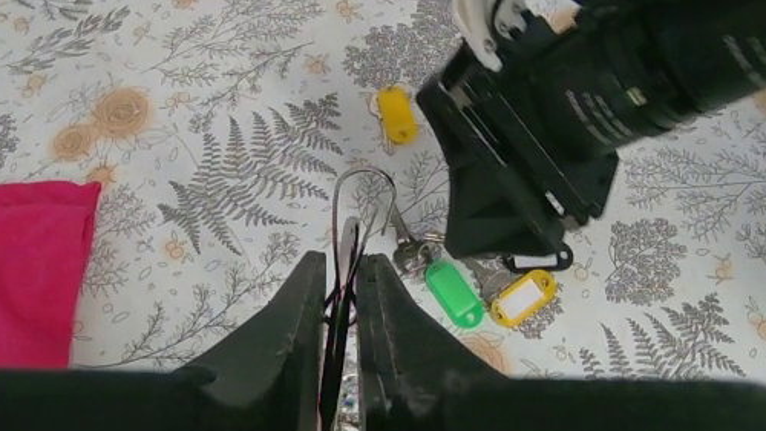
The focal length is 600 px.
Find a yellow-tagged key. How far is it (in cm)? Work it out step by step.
Location: (399, 121)
Endpoints: (388, 88), (405, 143)
Size in pixels = √((405 − 388)² + (143 − 88)²) = 58 px
Actual size ≈ 4.5 cm
Distance = focal length × actual size / size in pixels = 600 × 4.5 / 58 = 46.6 cm
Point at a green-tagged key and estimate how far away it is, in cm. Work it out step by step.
Location: (446, 282)
Endpoints: (434, 264), (477, 326)
Size in pixels = √((477 − 434)² + (326 − 264)²) = 75 px
Actual size ≈ 4.8 cm
Distance = focal length × actual size / size in pixels = 600 × 4.8 / 75 = 38.4 cm
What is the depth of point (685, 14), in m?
0.20
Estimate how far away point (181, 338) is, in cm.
38.0
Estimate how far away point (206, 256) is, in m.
0.40
